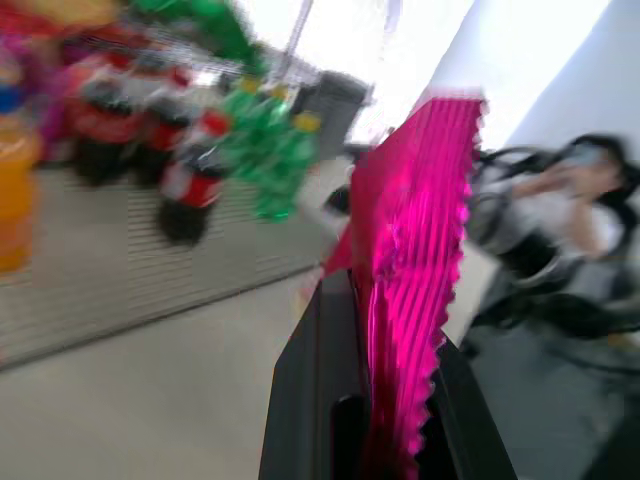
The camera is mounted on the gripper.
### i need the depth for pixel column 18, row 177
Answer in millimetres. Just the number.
278

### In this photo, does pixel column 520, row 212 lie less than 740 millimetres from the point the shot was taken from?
yep

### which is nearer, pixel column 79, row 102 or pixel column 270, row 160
pixel column 79, row 102

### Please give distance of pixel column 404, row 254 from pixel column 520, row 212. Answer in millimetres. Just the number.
436

